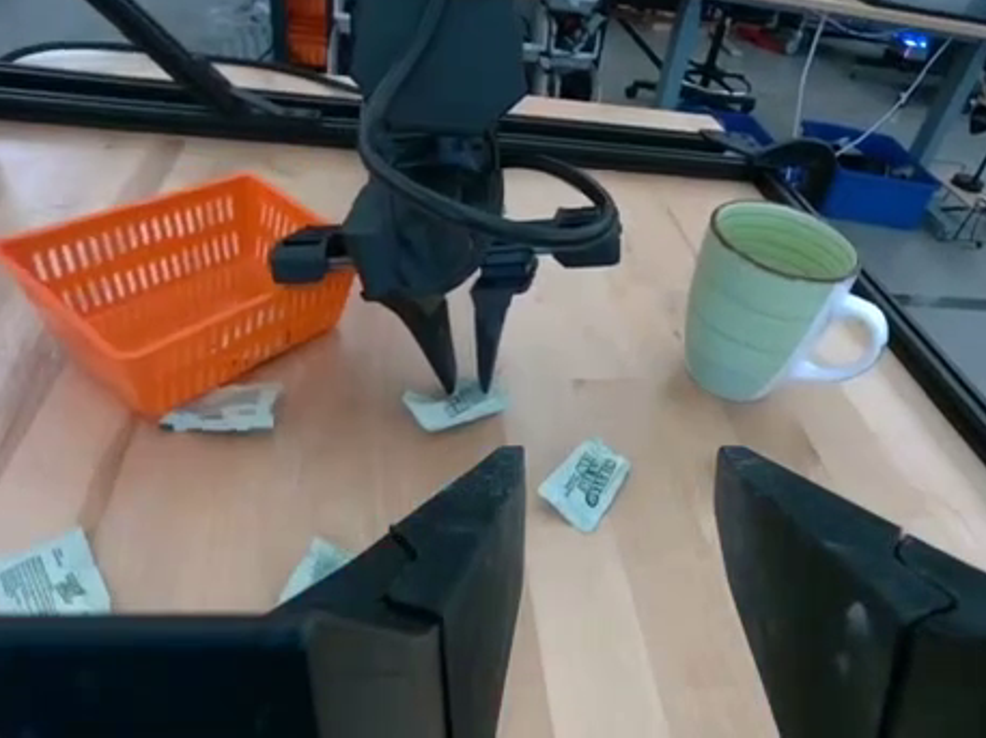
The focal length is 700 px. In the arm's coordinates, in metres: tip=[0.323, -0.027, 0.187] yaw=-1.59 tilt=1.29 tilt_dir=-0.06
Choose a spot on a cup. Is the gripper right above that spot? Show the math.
Cup: at (789, 250)
Spot straight below the gripper: below the picture
Offset right in the picture ≈ 0.150 m
Offset up in the picture ≈ 0.303 m
Picture right, in the arm's axes = (cos(yaw), sin(yaw)) = (cos(-1.59), sin(-1.59)) = (-0.019, -1.000)
Picture up, in the arm's axes = (-sin(yaw), cos(yaw)) = (1.000, -0.019)
Move = offset right × picture right + offset up × picture up = 0.150 × (-0.019, -1.000) + 0.303 × (1.000, -0.019) = (0.300, -0.156) m
Goal = tip + move = (0.323, -0.027) + (0.300, -0.156) = (0.623, -0.183) m
Length of the move = √(0.300² + (-0.156)²) = 0.338 m
Lined up (within 0.02 m)? 0.338 ≥ 0.02, so no
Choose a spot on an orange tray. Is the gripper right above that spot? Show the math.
Orange tray: at (162, 304)
Spot straight below the gripper: below the picture
Offset right in the picture ≈ -0.216 m
Offset up in the picture ≈ 0.267 m
Picture right, in the arm's axes = (cos(yaw), sin(yaw)) = (cos(-1.59), sin(-1.59)) = (-0.019, -1.000)
Picture up, in the arm's axes = (-sin(yaw), cos(yaw)) = (1.000, -0.019)
Move = offset right × picture right + offset up × picture up = -0.216 × (-0.019, -1.000) + 0.267 × (1.000, -0.019) = (0.271, 0.211) m
Goal = tip + move = (0.323, -0.027) + (0.271, 0.211) = (0.594, 0.184) m
Length of the move = √(0.271² + 0.211²) = 0.343 m
Lined up (within 0.02 m)? 0.343 ≥ 0.02, so no
